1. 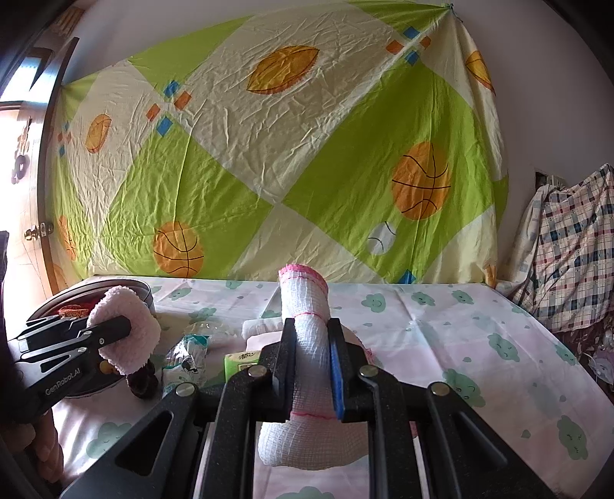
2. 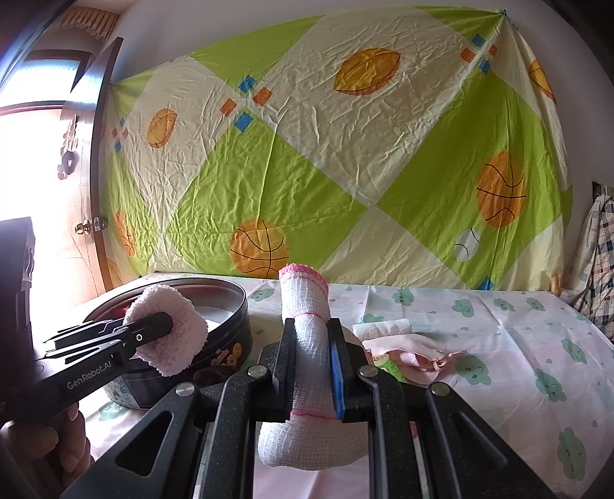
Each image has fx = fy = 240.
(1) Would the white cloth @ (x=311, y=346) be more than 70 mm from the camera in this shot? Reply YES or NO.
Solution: YES
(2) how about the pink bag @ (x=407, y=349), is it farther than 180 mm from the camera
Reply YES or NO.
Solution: YES
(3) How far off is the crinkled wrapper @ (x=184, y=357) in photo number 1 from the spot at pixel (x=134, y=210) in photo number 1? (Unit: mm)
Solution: approx. 458 mm
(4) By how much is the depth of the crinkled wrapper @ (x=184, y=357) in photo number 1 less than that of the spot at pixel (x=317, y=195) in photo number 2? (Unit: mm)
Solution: 245 mm
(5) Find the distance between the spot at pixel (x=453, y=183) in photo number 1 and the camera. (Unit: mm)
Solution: approx. 408 mm
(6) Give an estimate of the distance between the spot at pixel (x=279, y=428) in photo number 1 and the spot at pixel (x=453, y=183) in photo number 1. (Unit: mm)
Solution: approx. 513 mm
